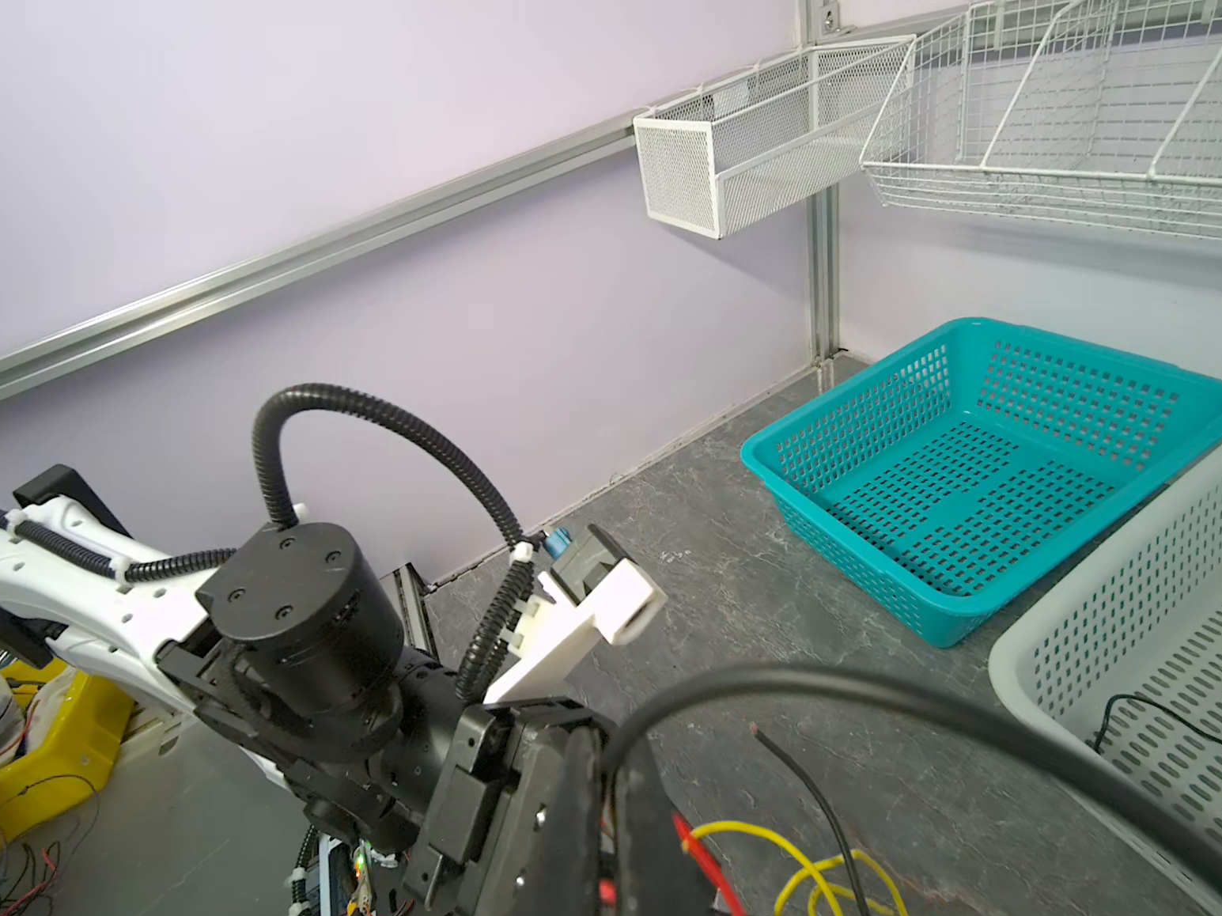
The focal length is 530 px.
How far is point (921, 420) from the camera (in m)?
0.648
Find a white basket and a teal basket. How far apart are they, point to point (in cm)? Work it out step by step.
White basket: pixel (708, 140), depth ≈ 49.2 cm
Teal basket: pixel (945, 472), depth ≈ 59.8 cm
Offset across the image ≈ 40.8 cm
Depth offset = 59.8 − 49.2 = 10.6 cm
Distance = √(offset across the image² + depth offset²) = √(40.8² + 10.6²) = 42.2 cm
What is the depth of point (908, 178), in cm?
48.4
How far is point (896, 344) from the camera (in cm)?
78.1
